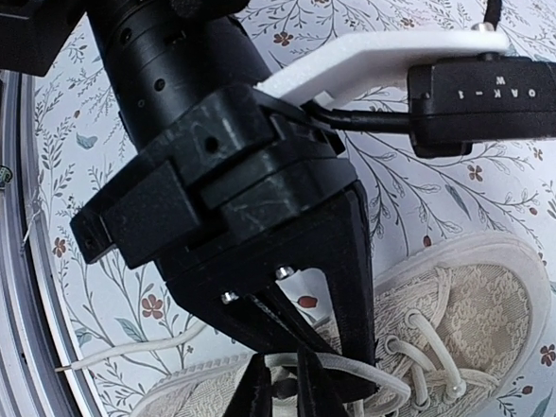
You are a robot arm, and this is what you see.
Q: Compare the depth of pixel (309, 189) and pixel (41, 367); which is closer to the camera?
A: pixel (309, 189)
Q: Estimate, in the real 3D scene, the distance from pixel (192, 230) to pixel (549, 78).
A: 9.5 centimetres
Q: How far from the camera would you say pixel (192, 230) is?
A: 6.2 centimetres
